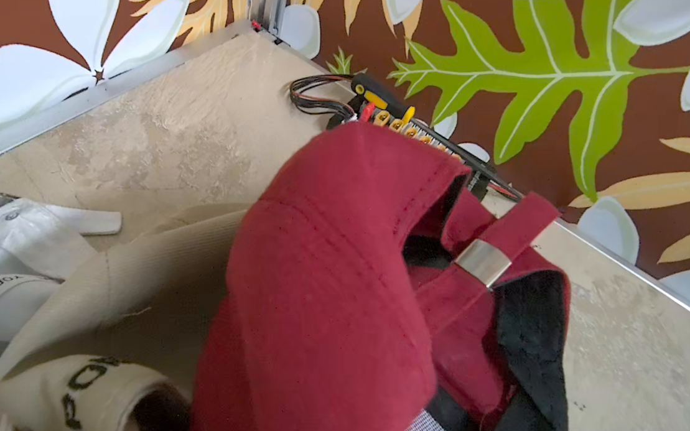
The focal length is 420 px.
| point (142, 110) compared to point (317, 217), nearer | point (317, 217) |
| viewer distance to point (317, 286) | 8.7 cm |
| depth of point (554, 387) | 21.1 cm |
| measured distance point (506, 112) to point (142, 110) | 34.8 cm |
| range to point (506, 112) | 44.7 cm |
| measured depth of point (368, 382) | 7.4 cm |
